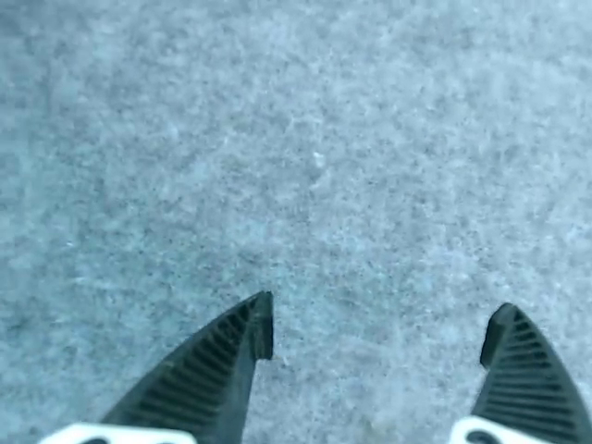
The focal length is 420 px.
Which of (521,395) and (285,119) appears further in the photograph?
(285,119)

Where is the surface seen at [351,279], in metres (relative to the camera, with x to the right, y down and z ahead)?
(0.015, 0.019, 0.135)

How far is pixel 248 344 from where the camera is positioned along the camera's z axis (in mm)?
105

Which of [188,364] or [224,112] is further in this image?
[224,112]

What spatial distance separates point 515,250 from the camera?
0.471ft

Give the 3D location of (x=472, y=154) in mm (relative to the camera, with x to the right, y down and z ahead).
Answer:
(58, -24, 146)

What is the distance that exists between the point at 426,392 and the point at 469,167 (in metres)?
0.076

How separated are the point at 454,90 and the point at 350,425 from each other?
0.118m

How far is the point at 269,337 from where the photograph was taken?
11.5cm

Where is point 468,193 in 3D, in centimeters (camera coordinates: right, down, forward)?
(5.6, -1.0, 14.4)

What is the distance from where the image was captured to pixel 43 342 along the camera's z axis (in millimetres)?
121

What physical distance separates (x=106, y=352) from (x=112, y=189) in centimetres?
4.9

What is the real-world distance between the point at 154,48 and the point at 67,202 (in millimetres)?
56

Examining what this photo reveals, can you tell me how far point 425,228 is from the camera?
14.1 centimetres

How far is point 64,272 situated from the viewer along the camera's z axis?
124 mm

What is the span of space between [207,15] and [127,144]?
51 millimetres

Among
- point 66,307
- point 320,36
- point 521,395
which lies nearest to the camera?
point 521,395

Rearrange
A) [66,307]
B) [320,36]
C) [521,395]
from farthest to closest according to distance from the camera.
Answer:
[320,36]
[66,307]
[521,395]

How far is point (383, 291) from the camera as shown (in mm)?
136

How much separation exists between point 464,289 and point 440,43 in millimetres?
87

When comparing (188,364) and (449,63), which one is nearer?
(188,364)

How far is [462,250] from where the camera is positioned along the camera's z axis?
141 mm

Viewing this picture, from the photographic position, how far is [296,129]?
0.138m
